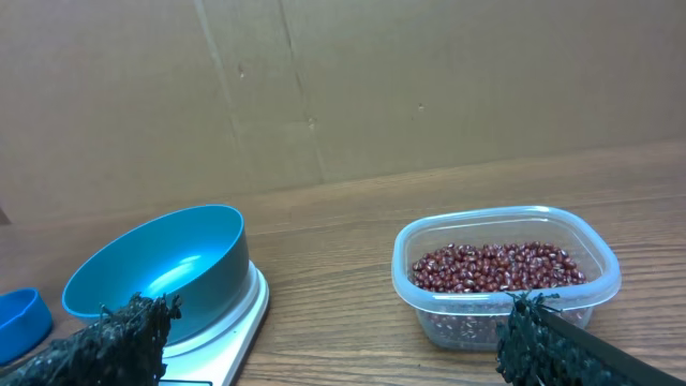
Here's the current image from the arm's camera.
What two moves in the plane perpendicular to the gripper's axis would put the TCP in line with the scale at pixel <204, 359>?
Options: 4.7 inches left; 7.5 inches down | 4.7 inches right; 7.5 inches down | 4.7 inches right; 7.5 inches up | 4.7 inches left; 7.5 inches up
4.7 inches left; 7.5 inches down
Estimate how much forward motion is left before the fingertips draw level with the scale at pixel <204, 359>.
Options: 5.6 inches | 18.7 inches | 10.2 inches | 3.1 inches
5.6 inches
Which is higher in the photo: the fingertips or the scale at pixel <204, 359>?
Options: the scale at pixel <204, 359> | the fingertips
the fingertips
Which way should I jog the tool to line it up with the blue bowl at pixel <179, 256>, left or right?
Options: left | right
left
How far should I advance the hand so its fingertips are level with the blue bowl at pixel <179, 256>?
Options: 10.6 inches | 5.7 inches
10.6 inches
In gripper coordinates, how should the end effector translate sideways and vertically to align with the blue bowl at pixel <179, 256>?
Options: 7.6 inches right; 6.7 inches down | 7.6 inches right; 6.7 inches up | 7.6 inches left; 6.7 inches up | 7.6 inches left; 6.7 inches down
7.6 inches left; 6.7 inches down
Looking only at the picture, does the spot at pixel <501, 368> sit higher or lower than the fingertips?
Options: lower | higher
lower
